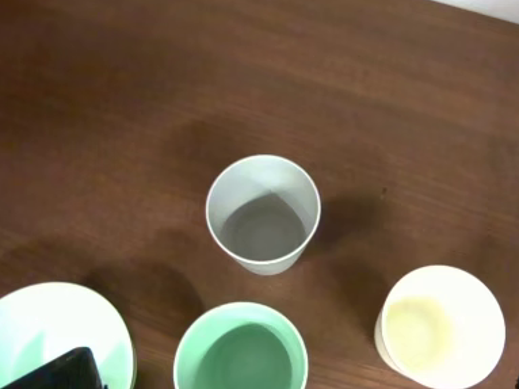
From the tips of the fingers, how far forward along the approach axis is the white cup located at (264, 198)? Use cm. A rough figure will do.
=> 26 cm
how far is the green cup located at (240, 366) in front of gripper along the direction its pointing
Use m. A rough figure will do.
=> 0.18 m
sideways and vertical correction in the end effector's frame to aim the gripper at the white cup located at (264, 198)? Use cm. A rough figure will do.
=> 4 cm to the left / 7 cm down
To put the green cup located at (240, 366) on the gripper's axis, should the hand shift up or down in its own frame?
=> down
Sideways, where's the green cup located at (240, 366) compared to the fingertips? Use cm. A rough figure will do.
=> 6 cm to the left
